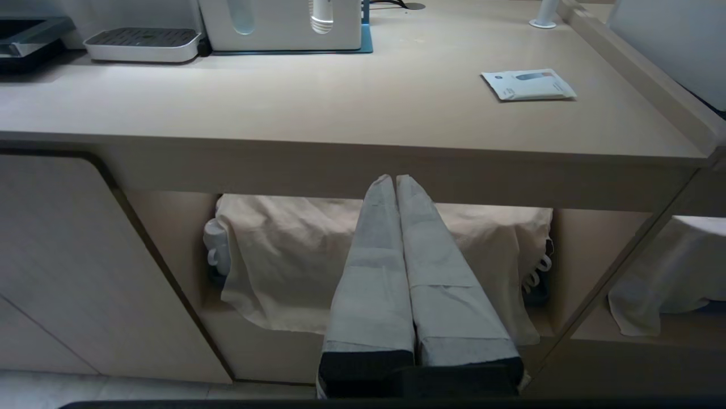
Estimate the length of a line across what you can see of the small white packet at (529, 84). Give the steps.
Physical size ~ 12.1 cm
Endpoints: (492, 87), (566, 83)
Apparent size = sqrt((566 - 492)**2 + (87 - 83)**2) = 74 px
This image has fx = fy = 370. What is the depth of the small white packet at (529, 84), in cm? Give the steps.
Distance = focal length * physical size / apparent size = 370 * 12.1 / 74 = 60.5 cm
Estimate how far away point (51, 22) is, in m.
0.638
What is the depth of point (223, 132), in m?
0.491
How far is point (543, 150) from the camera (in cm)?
46.3
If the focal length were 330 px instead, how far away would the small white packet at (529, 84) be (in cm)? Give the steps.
Distance = focal length * physical size / apparent size = 330 * 12.1 / 74 = 54.0 cm
